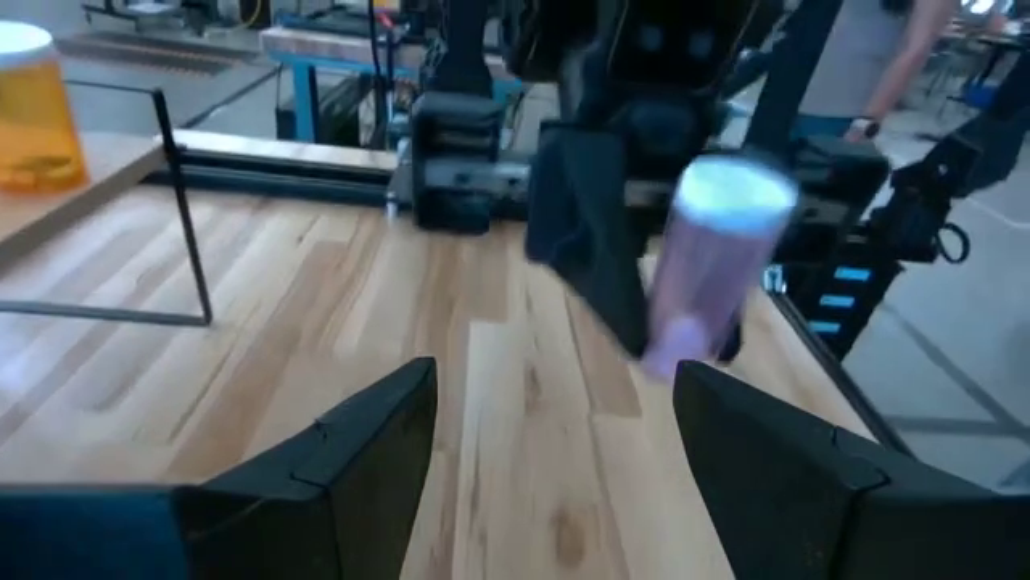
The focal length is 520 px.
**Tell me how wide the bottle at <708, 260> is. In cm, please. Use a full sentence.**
Width-wise, the bottle at <708, 260> comes in at 2.3 centimeters.

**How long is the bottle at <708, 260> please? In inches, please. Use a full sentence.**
The physical length of the bottle at <708, 260> comes to roughly 2.5 inches.

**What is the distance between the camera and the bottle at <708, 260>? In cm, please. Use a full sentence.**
From the lens, the bottle at <708, 260> is about 12.5 centimeters away.

